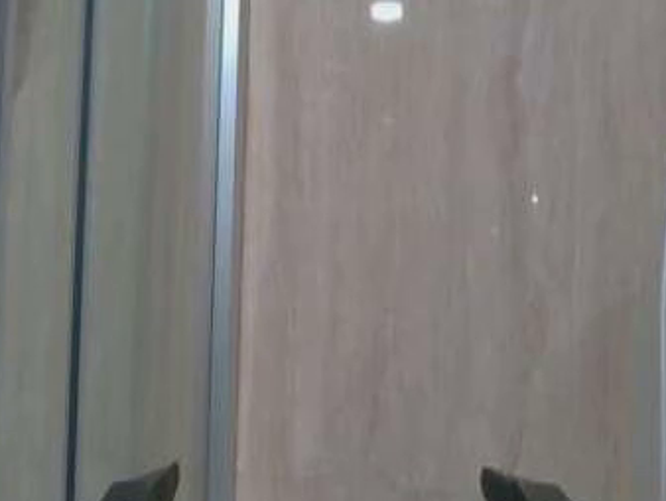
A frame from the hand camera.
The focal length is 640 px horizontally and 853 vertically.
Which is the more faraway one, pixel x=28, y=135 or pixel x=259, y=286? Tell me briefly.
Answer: The farther one is pixel x=259, y=286.
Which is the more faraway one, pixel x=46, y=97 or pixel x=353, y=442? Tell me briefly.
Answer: The farther one is pixel x=353, y=442.
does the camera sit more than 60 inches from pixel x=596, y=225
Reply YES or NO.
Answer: NO.
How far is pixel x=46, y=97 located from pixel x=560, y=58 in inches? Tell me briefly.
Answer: About 25.2 inches apart.
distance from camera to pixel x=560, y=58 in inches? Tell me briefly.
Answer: 33.0 inches or so.
